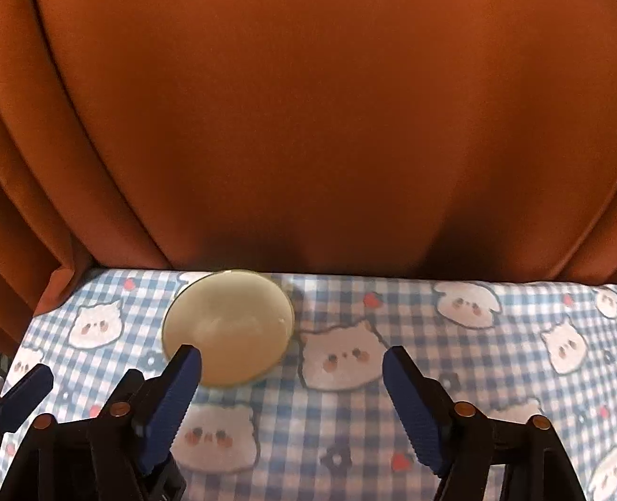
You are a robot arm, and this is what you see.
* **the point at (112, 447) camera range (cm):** 5
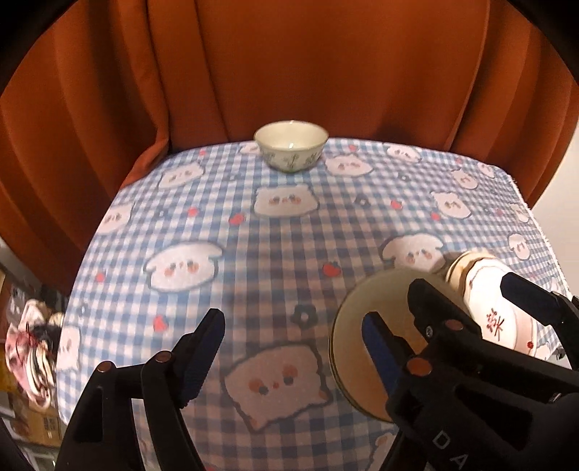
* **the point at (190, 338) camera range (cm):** 9
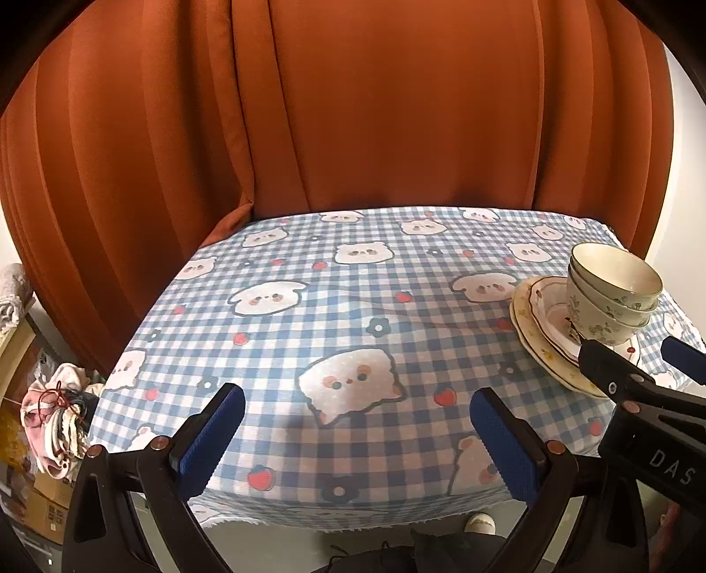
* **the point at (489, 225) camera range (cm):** 56
